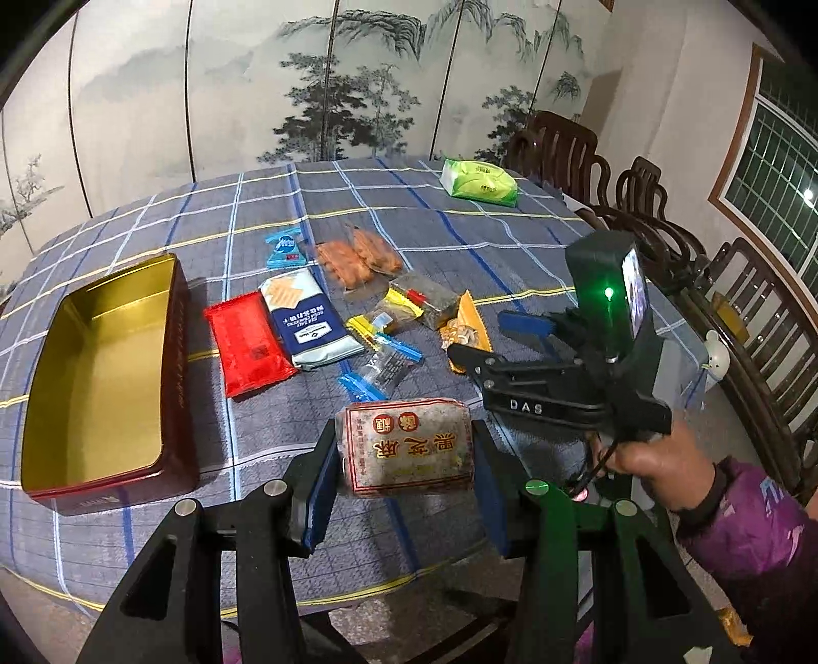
A straight line from the blue cracker pack at (307,322) to the green tissue pack at (478,183) would be 429 millimeters long.
The estimated depth of the red packet at (248,348) from the camera is 238 millimeters.
When the red-and-gold pastry packet at (408,446) and the blue cracker pack at (307,322) are compared by camera distance, the farther is the blue cracker pack.
Along its longest axis, the red-and-gold pastry packet at (408,446) measures 44 millimeters.
The vector from the red packet at (248,348) to the red-and-gold pastry packet at (408,446) has a length of 194 millimeters.
